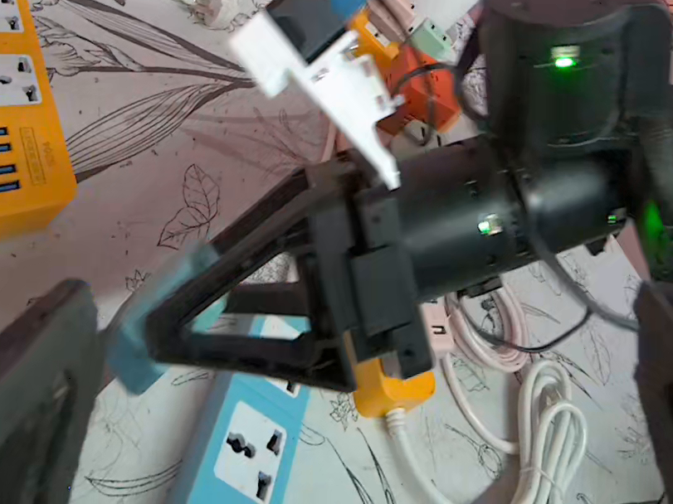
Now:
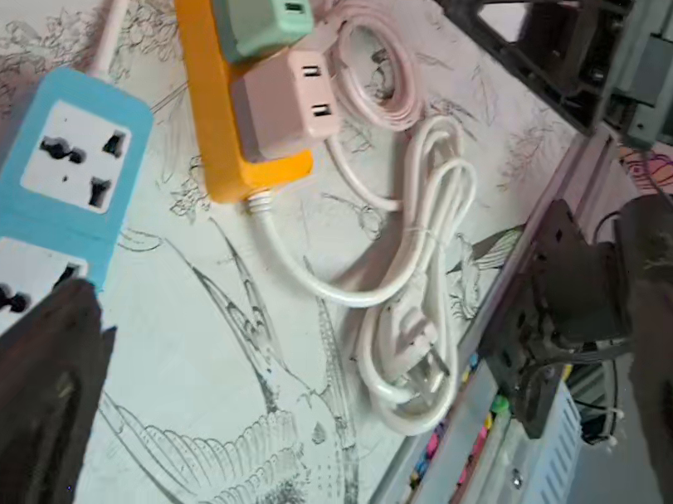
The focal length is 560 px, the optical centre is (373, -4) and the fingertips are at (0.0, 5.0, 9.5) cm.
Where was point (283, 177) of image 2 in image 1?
[412, 395]
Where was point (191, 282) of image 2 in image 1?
[346, 482]
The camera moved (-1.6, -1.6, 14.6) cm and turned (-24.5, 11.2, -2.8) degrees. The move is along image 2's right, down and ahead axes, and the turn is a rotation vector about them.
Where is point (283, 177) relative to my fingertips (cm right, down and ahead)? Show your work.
Match in image 1: (412, 395)
Lens distortion: small, but non-square pixels can throw off triangulation
Depth by eye ≈ 28.4 cm
Right of the camera ≈ -4.5 cm
Down from the camera ≈ 8.6 cm
From the fingertips = (right, down, depth) - fingertips = (-4.5, 8.6, 28.4) - (0.0, 5.0, 9.5) = (-4.5, 3.6, 18.9) cm
Would the fingertips close on that exact spot? no
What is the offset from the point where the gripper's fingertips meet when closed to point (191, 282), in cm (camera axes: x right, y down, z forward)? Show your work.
Match in image 1: (346, 482)
Lens distortion: small, but non-square pixels can throw off triangulation
Depth by eye ≈ 26.1 cm
Right of the camera ≈ -8.5 cm
Down from the camera ≈ 12.5 cm
From the fingertips = (right, down, depth) - fingertips = (-8.5, 12.5, 26.1) - (0.0, 5.0, 9.5) = (-8.5, 7.5, 16.6) cm
Would the fingertips close on that exact spot? no
